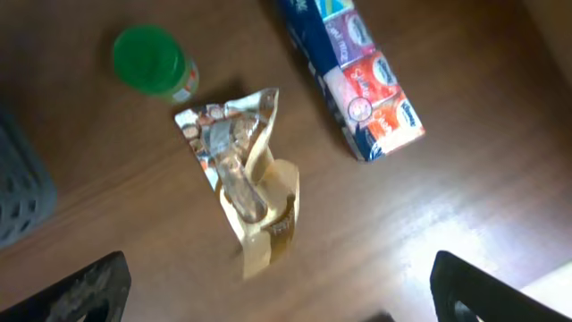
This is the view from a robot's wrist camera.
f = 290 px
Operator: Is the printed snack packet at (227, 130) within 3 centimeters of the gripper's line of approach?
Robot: no
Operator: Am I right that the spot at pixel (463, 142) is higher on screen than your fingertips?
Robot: Yes.
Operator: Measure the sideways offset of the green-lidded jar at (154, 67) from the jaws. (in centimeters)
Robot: From here, 13.1 centimeters left.
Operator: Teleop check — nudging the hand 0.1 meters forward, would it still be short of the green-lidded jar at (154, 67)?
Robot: yes
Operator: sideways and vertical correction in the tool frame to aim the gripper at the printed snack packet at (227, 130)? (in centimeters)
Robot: It's 6.6 centimeters left and 3.6 centimeters down.
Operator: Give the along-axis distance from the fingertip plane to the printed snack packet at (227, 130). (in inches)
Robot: It's 9.6 inches.
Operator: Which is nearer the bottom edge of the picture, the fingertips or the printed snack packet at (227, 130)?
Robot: The fingertips are nearer the bottom of the picture than the printed snack packet at (227, 130).
